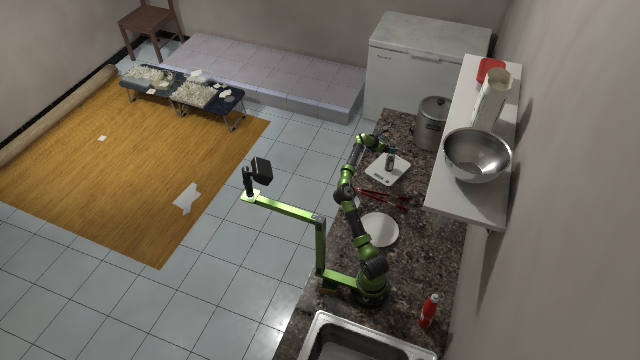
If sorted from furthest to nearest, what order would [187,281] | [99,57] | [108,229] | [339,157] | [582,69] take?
[99,57] > [339,157] > [108,229] > [187,281] > [582,69]

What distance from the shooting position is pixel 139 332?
2553 mm

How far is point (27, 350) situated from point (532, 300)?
9.475 ft

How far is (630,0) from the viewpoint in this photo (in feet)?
2.43

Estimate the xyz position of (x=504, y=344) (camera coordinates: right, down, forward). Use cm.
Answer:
(40.4, 36.0, 89.0)

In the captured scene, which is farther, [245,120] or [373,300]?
[245,120]

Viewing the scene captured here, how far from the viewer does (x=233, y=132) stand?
3759 millimetres

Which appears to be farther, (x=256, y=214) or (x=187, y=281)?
(x=256, y=214)

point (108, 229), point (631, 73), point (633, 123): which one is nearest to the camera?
point (633, 123)

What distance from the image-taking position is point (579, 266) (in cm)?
63.3

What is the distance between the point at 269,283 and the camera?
2.77 m

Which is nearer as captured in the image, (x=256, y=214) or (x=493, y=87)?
(x=493, y=87)

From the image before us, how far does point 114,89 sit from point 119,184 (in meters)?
1.37

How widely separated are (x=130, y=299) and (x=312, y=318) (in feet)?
5.27

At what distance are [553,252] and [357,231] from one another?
89.7 cm

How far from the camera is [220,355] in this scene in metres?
2.46

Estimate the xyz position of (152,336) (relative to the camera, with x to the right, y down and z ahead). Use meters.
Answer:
(-1.045, 0.976, 2.536)

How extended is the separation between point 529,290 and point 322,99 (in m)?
3.16

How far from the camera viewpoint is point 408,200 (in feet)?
6.81

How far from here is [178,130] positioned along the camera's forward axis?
3.78m

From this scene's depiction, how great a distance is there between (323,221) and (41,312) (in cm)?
229.5

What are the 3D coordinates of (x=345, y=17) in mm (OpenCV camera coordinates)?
(239, -1526, 3817)

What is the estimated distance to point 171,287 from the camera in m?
2.75
